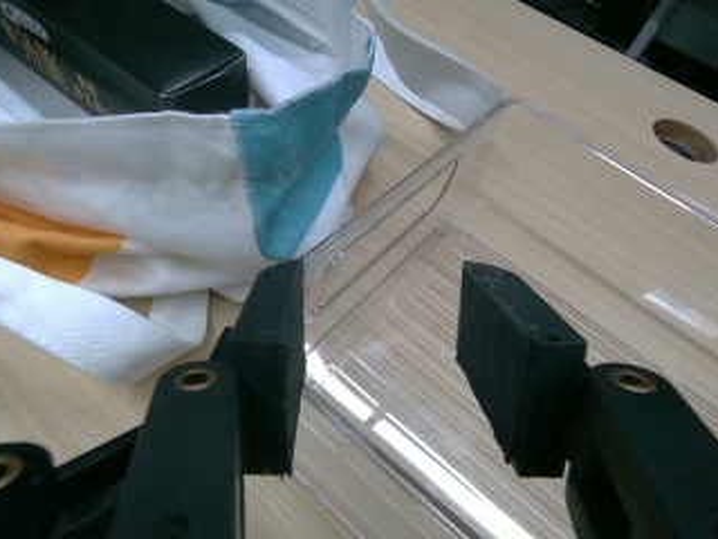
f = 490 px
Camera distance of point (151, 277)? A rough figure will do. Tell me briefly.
Point (151, 277) sits about 183 mm away.
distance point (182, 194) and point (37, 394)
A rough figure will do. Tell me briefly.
It's about 92 mm.
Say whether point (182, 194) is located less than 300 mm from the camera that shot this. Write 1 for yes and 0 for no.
1
